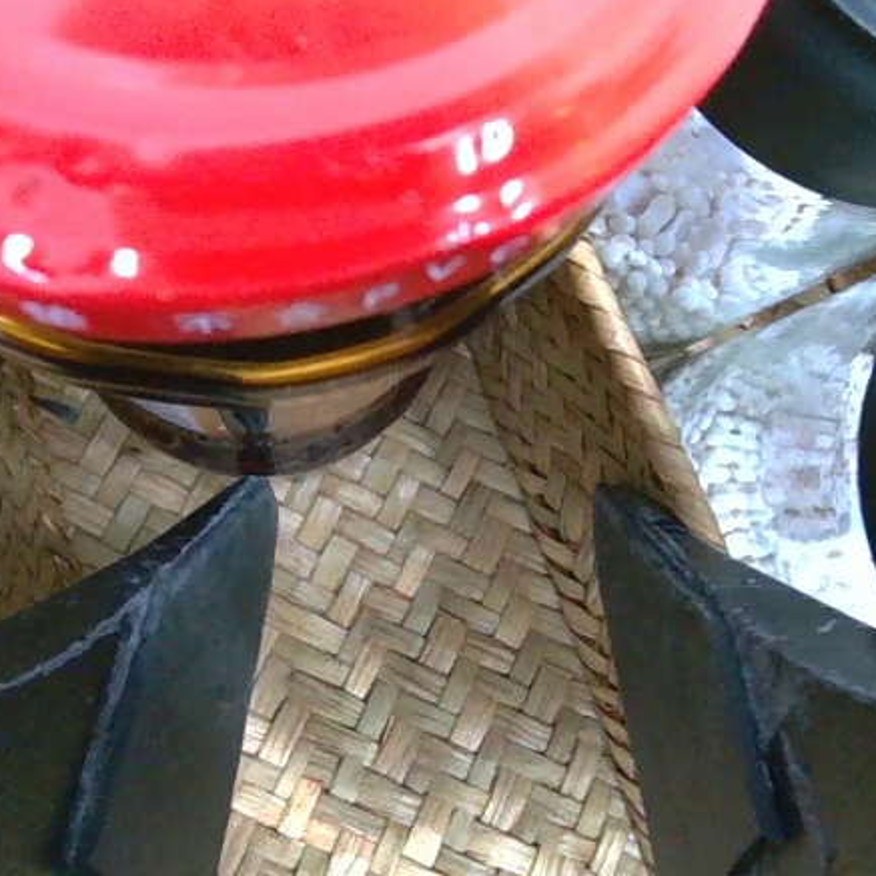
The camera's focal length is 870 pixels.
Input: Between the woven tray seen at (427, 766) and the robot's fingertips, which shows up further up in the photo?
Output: In the photo, the robot's fingertips appear further up.
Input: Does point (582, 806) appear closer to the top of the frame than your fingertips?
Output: No.
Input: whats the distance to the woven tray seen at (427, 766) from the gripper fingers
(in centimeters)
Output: My estimate: 5.4 cm.
